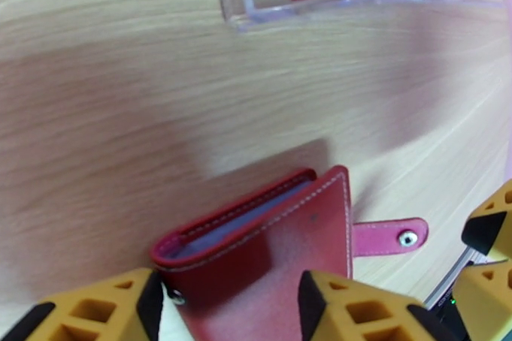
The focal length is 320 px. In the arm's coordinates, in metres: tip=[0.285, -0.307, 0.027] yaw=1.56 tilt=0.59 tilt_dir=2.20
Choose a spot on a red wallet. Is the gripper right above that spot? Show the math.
Red wallet: pixel (232, 266)
Where the gripper would land: (227, 278)
Gap right in the picture ≈ 0.002 m
Gap up in the picture ≈ 0.005 m
Picture right, in the arm's axes = (cos(yaw), sin(yaw)) = (cos(1.56), sin(1.56)) = (0.011, 1.000)
Picture up, in the arm's axes = (-sin(yaw), cos(yaw)) = (-1.000, 0.011)
Move = gap right × picture right + gap up × picture up = 0.002 × (0.011, 1.000) + 0.005 × (-1.000, 0.011) = (-0.005, 0.002) m
Target = tip + move = (0.285, -0.307) + (-0.005, 0.002) = (0.280, -0.305) m
Distance to move = √((-0.005)² + 0.002²) = 0.005 m
Lined up (within 0.02 m)? 0.005 < 0.02, so yes
